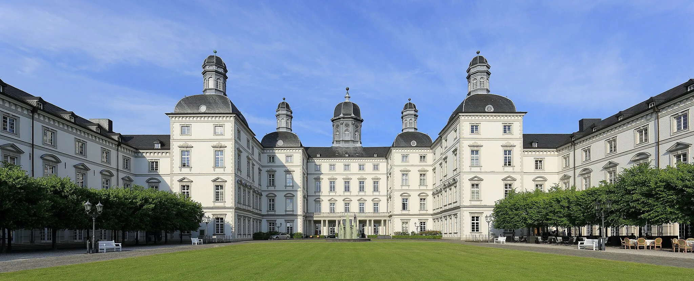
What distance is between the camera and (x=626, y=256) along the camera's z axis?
25047mm

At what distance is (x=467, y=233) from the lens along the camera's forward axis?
2293 inches

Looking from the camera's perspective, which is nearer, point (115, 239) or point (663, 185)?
point (663, 185)

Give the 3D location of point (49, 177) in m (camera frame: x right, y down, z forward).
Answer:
(-21.25, 2.67, 36.00)

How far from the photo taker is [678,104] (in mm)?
39875

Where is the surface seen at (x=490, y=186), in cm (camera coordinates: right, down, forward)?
(1693, 540, 5934)

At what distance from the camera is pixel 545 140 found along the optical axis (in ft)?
230

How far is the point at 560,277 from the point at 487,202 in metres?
45.3

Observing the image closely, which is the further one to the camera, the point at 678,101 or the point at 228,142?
the point at 228,142

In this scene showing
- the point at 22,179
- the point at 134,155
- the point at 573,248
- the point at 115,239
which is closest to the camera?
the point at 22,179

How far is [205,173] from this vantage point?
59.6 metres

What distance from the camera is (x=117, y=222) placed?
40.7 m

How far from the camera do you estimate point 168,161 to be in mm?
63375

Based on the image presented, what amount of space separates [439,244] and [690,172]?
19654mm

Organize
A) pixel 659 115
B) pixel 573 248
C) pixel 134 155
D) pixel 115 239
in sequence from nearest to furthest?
pixel 573 248 < pixel 659 115 < pixel 115 239 < pixel 134 155

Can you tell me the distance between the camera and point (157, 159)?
63438 millimetres

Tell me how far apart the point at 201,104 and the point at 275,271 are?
4582 centimetres

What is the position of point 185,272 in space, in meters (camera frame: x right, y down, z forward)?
(-5.44, 4.46, 16.98)

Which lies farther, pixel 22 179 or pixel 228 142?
pixel 228 142

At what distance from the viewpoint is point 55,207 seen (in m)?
33.5

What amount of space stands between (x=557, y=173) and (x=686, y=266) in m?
48.5

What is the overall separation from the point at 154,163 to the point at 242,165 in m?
10.8

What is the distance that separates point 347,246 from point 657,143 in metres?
27.7
